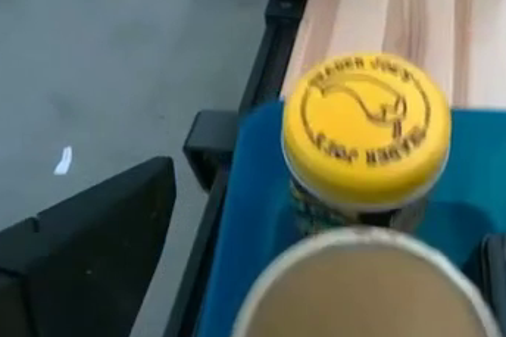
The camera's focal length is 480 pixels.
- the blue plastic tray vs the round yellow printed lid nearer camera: the round yellow printed lid
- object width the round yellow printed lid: 4.7 centimeters
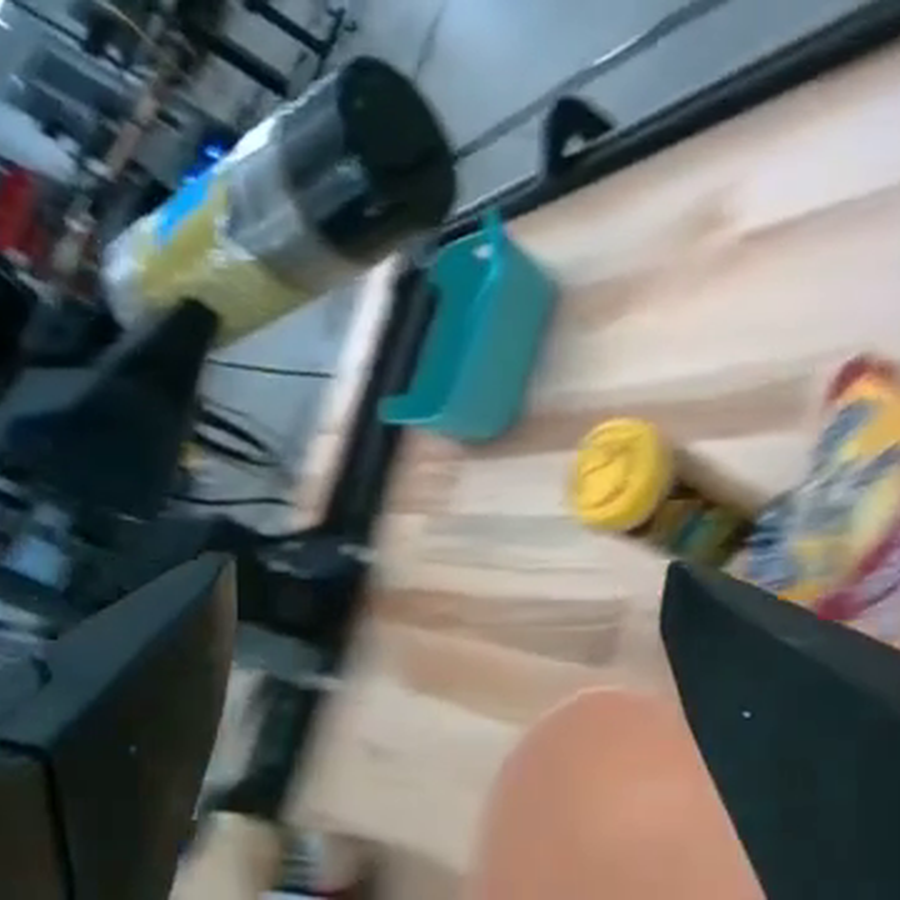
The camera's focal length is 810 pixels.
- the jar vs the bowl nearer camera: the jar
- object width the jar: 4.1 centimeters
